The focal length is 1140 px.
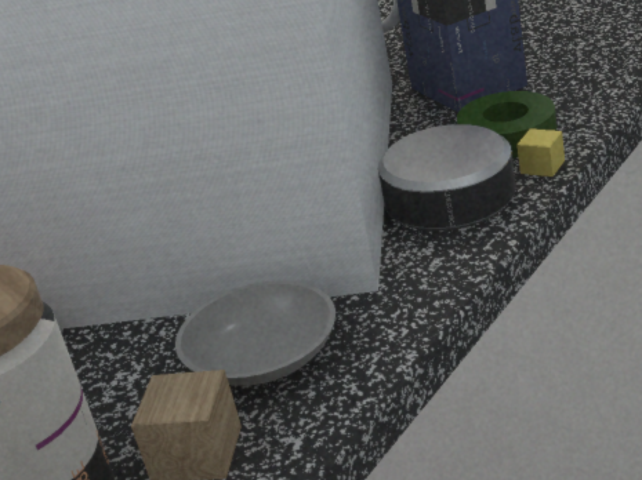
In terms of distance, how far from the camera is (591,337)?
211.3 centimetres

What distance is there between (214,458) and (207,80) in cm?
19.5

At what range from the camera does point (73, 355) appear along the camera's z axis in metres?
0.663

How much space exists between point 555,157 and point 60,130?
1.027ft

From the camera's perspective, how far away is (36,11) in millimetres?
586

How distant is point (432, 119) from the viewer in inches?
33.13

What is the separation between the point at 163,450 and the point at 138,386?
0.293ft

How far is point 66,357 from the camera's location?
509 mm

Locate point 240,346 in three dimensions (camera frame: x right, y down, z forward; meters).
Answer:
(-0.044, 0.059, 0.629)

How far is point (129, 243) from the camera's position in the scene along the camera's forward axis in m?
0.654

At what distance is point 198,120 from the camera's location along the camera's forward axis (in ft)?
2.003

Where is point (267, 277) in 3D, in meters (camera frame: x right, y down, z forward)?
(-0.031, 0.022, 0.659)

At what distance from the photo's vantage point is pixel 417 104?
2.854 feet

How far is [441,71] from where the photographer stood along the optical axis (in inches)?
33.08

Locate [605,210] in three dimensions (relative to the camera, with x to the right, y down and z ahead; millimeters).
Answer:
(627, -65, 2488)
